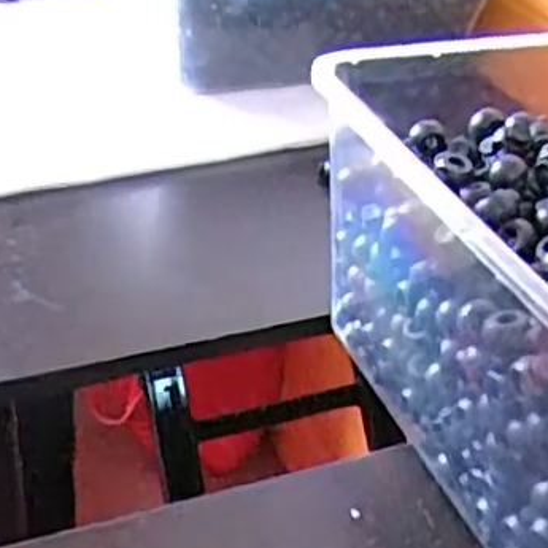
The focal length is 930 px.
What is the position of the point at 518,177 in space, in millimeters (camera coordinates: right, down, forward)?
(109, -43, 420)

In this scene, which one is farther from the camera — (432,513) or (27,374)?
(27,374)

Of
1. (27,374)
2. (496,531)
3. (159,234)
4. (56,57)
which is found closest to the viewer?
(496,531)

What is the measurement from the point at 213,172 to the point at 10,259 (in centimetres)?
16.8

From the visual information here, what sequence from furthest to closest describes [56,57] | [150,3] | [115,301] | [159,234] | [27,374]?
1. [56,57]
2. [150,3]
3. [159,234]
4. [115,301]
5. [27,374]

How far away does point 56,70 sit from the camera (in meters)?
0.899

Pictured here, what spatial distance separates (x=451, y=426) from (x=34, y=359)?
208mm

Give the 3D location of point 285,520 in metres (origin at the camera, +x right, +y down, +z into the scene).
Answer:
(0.005, 0.104, 0.394)

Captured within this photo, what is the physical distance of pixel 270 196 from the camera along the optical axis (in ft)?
2.031

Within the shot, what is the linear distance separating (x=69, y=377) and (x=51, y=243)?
0.365ft

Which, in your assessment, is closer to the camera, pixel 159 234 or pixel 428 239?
pixel 428 239

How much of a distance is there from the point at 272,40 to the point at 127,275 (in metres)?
0.262

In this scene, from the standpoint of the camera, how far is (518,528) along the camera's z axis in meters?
0.361

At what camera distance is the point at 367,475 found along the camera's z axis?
0.418 m

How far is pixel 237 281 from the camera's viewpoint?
546 mm

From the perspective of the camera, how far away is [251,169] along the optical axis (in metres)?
0.647

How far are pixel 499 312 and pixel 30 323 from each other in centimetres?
25.4

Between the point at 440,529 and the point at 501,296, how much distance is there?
11.2 cm

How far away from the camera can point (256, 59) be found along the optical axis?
71.3cm

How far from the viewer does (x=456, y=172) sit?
43.1 centimetres

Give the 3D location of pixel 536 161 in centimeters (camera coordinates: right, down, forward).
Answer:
(12.0, -5.2, 43.0)

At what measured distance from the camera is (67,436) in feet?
1.598
